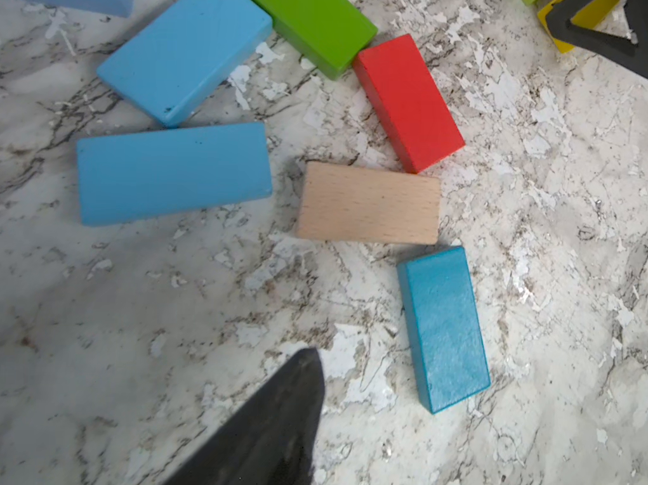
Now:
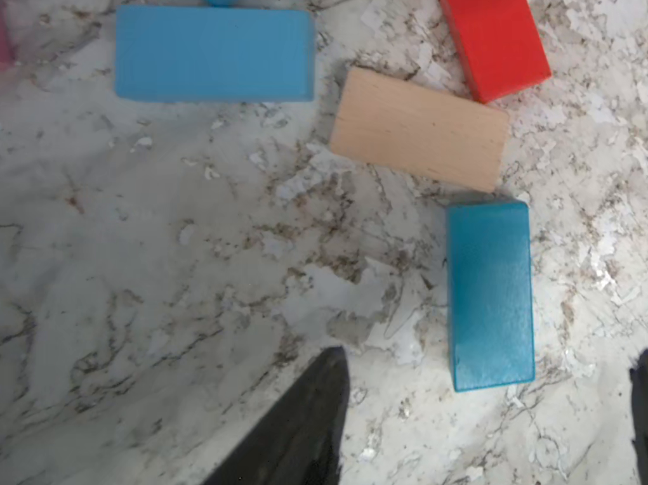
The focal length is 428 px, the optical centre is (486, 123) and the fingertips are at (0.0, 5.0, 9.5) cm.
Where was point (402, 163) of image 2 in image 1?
[361, 234]
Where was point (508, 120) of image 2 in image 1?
[438, 183]
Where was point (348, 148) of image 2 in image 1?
[313, 231]
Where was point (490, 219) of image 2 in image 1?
[436, 265]
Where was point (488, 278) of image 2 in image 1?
[442, 312]
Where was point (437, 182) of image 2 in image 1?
[387, 245]
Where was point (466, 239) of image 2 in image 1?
[419, 286]
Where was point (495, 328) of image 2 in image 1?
[455, 351]
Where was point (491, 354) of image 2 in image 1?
[455, 373]
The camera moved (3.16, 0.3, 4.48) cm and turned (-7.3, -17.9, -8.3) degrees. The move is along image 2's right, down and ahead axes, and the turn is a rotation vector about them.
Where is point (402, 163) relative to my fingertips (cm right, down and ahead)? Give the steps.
Match in image 1: (361, 234)
Lens distortion: small
With the camera's turn undone = (361, 234) rotated by (7.3, 17.9, 8.3) degrees = (489, 165)
Shift in x = 489 - 402 = 87 px
Pixels from centre = 489 - 486 = 3 px
Depth = (focal length * move right - pixels from centre * move ahead) / shift = (428 * 3.16 - 3 * 4.48) / 87 = (1352.48 - 13.44) / 87 = 1339.04 / 87 = 15.4 cm
Right of the camera ~ -3.1 cm
Down from the camera ~ 1.3 cm
From the fingertips = (right, down, depth) - fingertips = (-3.1, 1.3, 15.4) - (0.0, 5.0, 9.5) = (-3.1, -3.7, 5.9) cm
Between the fingers? no
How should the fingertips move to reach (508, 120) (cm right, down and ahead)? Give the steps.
Match in image 1: (438, 183)
Lens distortion: small
With the camera's turn undone = (438, 183) rotated by (7.3, 17.9, 8.3) degrees = (568, 130)
Shift in x = 568 - 508 = 60 px
Pixels from centre = 568 - 486 = 82 px
Depth = (focal length * move right - pixels from centre * move ahead) / shift = (428 * 3.16 - 82 * 4.48) / 60 = (1352.48 - 367.36) / 60 = 985.12 / 60 = 16.4 cm
Right of the camera = (x - centre x) * depth / focal length = (508 - 486) * 16.4 / 428 = 0.8 cm
Down from the camera = (y - centre y) * depth / focal length = (120 - 123) * 16.4 / 428 = -0.1 cm
From the fingertips = (right, down, depth) - fingertips = (0.8, -0.1, 16.4) - (0.0, 5.0, 9.5) = (0.8, -5.1, 6.9) cm
Between the fingers? no
